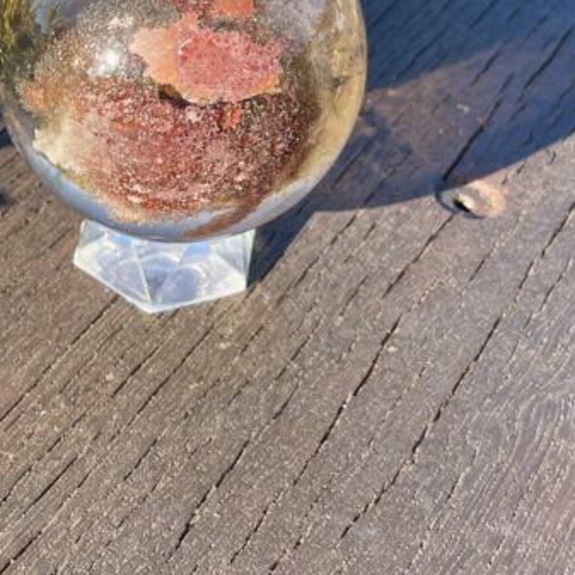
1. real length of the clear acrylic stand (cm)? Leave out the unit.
3.3
